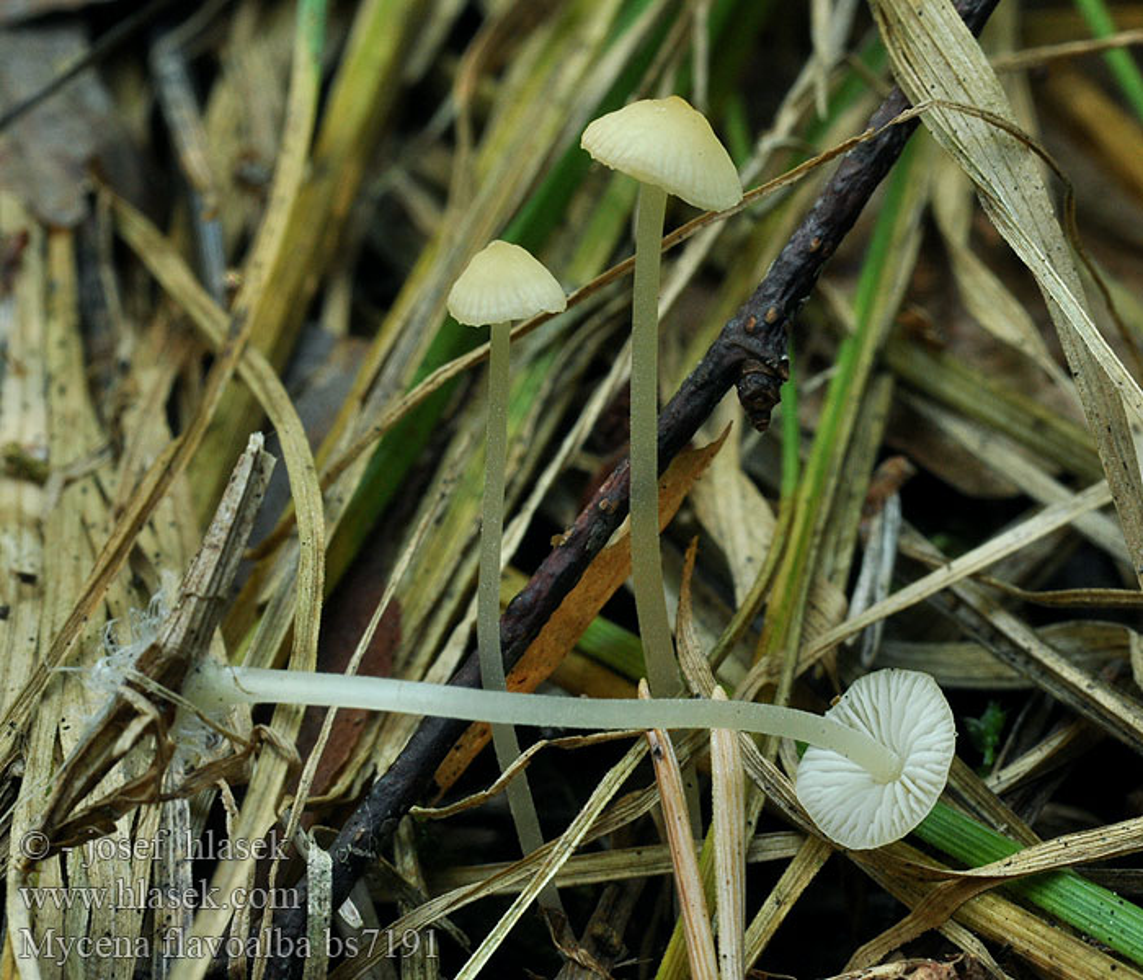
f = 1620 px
**Question:** What is the true length of the mushroom at (836, 771), not its size in pixels? In m, please. Just the number.
**Answer:** 0.052

**Question:** What's the physical length of the mushroom stem at (533, 706)? In m, please. Just the number.
**Answer:** 0.047

**Question:** I'm about to grab the pale yellow mushroom cap at (897, 729). How wide is it? In m, please. Just the number.
**Answer:** 0.013

**Question:** For this image, determine the depth of the mushroom at (836, 771). In m, please. Just the number.
**Answer:** 0.113

